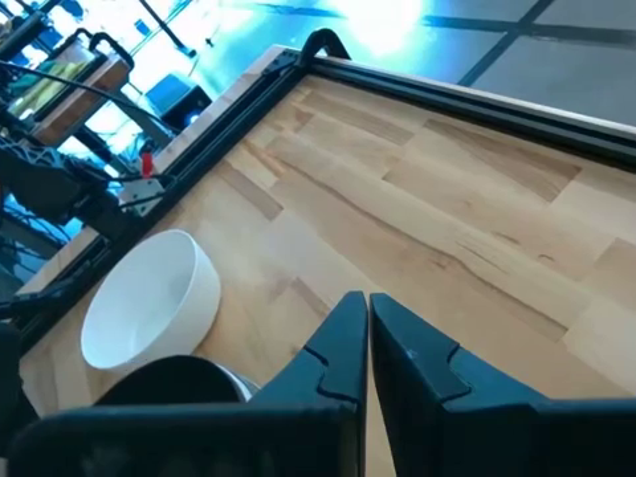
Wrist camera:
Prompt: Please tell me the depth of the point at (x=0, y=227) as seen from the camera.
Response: The camera is 153.8 centimeters from the point at (x=0, y=227).

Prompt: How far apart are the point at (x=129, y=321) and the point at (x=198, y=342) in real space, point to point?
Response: Looks like 11.2 centimeters.

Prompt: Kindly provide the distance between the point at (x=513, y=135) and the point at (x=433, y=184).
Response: That's roughly 8.3 centimeters.

